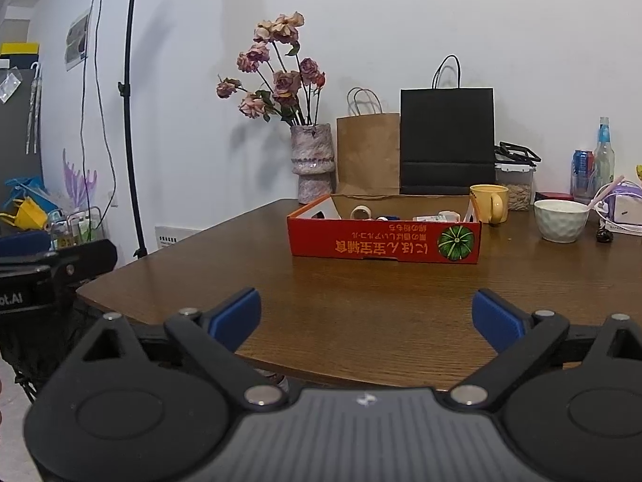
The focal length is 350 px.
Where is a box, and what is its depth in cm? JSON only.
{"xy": [331, 236], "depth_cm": 58.7}
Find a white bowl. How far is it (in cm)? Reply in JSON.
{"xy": [561, 221], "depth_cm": 59.3}
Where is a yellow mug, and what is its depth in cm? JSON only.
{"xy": [491, 197], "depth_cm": 76.0}
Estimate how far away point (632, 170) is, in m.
0.842
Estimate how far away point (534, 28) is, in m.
0.849
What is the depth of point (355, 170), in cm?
104.1
